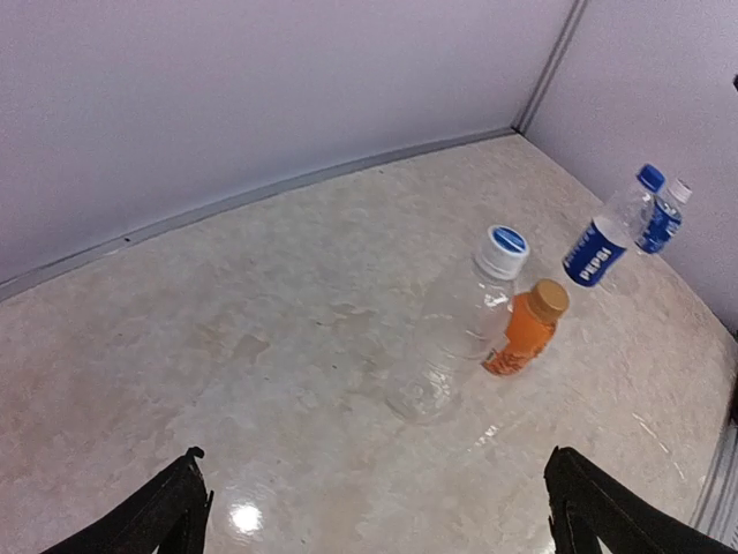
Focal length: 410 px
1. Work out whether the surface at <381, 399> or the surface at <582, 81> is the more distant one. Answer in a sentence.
In terms of distance to the camera, between the surface at <381, 399> and the surface at <582, 81> the larger belongs to the surface at <582, 81>.
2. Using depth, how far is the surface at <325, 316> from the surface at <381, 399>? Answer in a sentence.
The real-world distance between the surface at <325, 316> and the surface at <381, 399> is approximately 10.8 cm.
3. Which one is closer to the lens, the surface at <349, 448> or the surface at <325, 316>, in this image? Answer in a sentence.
Of the surface at <349, 448> and the surface at <325, 316>, the one in front from the camera's view is the surface at <349, 448>.
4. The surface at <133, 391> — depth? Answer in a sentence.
As far as I can tell, the surface at <133, 391> is 32.6 cm from the camera.
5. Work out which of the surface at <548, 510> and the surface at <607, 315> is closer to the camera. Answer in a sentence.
Looking at the surface at <548, 510> and the surface at <607, 315>, the camera sits closer to the surface at <548, 510>.
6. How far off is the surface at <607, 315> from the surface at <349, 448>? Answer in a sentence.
The vector from the surface at <349, 448> to the surface at <607, 315> has a length of 43.7 cm.
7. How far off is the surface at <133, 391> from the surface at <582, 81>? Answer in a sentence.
From the surface at <582, 81> to the surface at <133, 391> it is 100.8 cm.
